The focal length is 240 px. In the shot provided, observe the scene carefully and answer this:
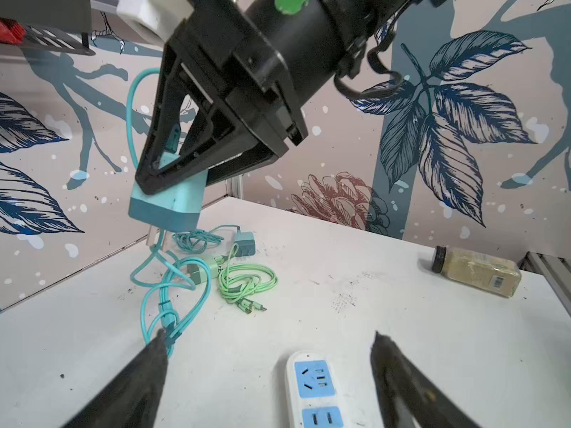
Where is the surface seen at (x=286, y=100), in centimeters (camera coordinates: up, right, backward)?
(5.0, 0.0, -11.2)

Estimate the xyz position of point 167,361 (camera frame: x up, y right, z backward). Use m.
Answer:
(-0.055, -0.048, -0.094)

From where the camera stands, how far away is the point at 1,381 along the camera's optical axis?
0.806ft

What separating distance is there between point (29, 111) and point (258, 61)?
47.6cm

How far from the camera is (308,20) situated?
11.4 centimetres

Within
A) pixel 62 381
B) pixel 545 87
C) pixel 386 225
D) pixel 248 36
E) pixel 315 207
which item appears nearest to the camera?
pixel 248 36

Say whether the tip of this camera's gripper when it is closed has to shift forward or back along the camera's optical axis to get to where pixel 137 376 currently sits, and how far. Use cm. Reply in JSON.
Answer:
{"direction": "back", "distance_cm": 2.3}

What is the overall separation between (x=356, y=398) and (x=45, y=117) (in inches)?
22.90

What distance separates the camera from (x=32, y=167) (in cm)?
35.8

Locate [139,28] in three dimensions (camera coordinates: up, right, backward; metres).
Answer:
(0.122, -0.103, -0.158)

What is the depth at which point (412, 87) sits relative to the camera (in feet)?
1.632

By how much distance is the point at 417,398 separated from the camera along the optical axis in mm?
70

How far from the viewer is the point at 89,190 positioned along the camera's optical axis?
1.434ft

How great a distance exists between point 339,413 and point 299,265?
0.244 metres

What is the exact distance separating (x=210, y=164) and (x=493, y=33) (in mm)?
547

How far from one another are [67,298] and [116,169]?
24.4cm

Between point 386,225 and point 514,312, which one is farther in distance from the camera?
point 386,225

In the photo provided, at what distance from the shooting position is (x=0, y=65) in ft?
1.011

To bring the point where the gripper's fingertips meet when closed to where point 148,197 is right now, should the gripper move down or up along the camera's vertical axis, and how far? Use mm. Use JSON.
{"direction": "up", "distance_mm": 58}

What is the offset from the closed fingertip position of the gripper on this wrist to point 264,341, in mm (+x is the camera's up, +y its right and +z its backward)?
(-104, -20, -217)

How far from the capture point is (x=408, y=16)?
1.504 feet

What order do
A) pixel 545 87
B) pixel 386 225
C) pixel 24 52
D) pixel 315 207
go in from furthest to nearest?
pixel 315 207 > pixel 386 225 > pixel 545 87 > pixel 24 52

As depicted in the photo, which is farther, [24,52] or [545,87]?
[545,87]

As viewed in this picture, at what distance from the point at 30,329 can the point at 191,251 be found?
0.242 metres

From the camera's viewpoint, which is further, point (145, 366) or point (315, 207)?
point (315, 207)

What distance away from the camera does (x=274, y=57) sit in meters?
0.092

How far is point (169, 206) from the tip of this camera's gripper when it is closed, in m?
0.095
